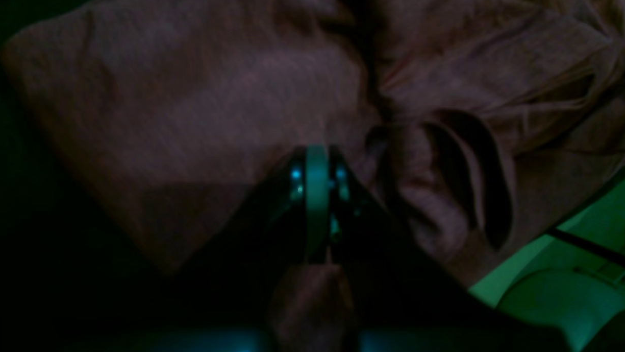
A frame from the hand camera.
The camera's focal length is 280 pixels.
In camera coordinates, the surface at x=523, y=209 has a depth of 155 millimeters.
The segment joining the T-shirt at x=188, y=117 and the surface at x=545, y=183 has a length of 191 millimeters.
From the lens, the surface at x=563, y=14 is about 146 millimeters away.
